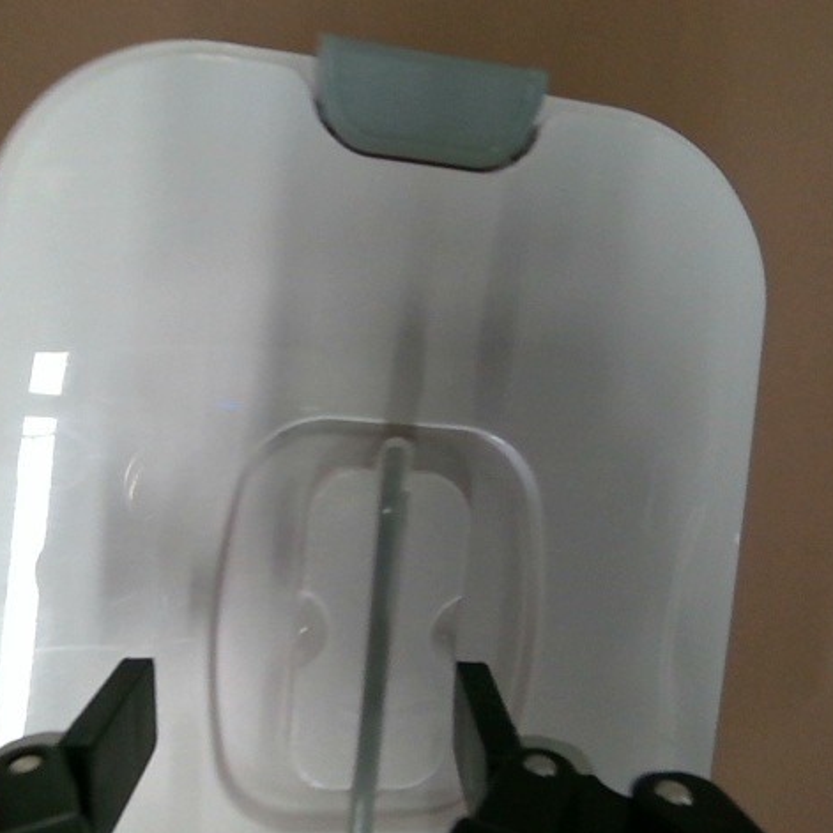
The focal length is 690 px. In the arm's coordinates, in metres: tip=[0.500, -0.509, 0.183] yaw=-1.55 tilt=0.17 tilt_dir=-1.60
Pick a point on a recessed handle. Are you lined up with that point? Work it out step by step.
Recessed handle: pixel (384, 600)
Where the gripper would land: (292, 630)
Gap right in the picture ~ 0.029 m
Gap up in the picture ~ 0.006 m
Picture right, in the arm's axes = (cos(yaw), sin(yaw)) = (cos(-1.55), sin(-1.55)) = (0.021, -1.000)
Picture up, in the arm's axes = (-sin(yaw), cos(yaw)) = (1.000, 0.021)
Move = gap right * picture right + gap up * picture up = 0.029 * (0.021, -1.000) + 0.006 * (1.000, 0.021) = (0.007, -0.029) m
Target = tip + move = (0.500, -0.509) + (0.007, -0.029) = (0.507, -0.538) m
Distance to move = sqrt(0.007**2 + (-0.029)**2) = 0.030 m
Lined up (within 0.02 m)? 0.030 >= 0.02, so no
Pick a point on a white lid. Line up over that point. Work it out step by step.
White lid: pixel (184, 320)
Where the gripper would land: (292, 630)
Gap right in the picture ~ -0.026 m
Gap up in the picture ~ 0.091 m
Picture right, in the arm's axes = (cos(yaw), sin(yaw)) = (cos(-1.55), sin(-1.55)) = (0.021, -1.000)
Picture up, in the arm's axes = (-sin(yaw), cos(yaw)) = (1.000, 0.021)
Move = gap right * picture right + gap up * picture up = -0.026 * (0.021, -1.000) + 0.091 * (1.000, 0.021) = (0.090, 0.028) m
Target = tip + move = (0.500, -0.509) + (0.090, 0.028) = (0.590, -0.481) m
Distance to move = sqrt(0.090**2 + 0.028**2) = 0.094 m
Lined up already (within 0.02 m)? 0.094 >= 0.02, so no
